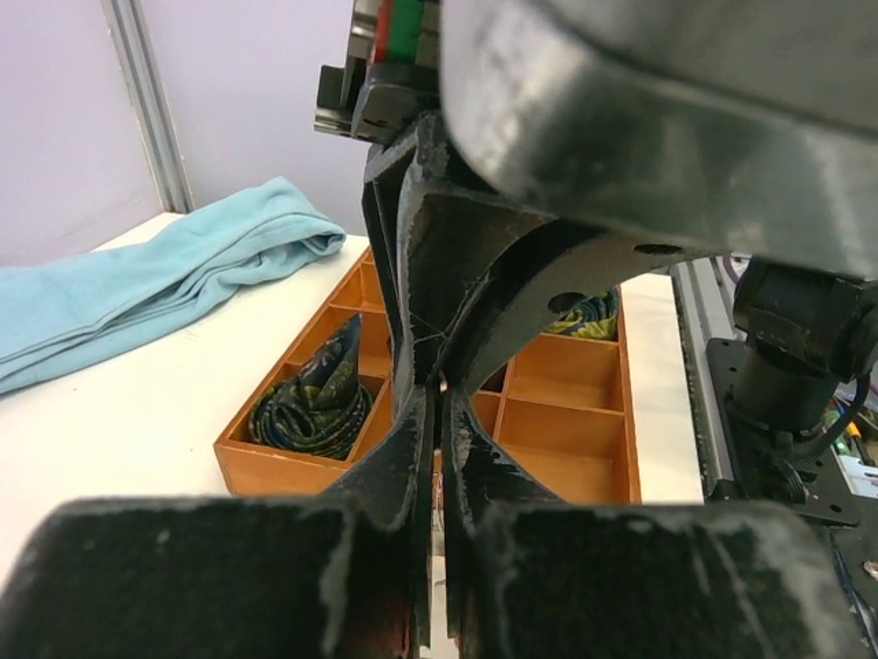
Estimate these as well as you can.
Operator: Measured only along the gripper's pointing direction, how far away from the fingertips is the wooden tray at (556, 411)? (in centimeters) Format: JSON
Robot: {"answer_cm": 11.0}
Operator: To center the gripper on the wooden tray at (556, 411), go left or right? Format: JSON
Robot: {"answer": "right"}
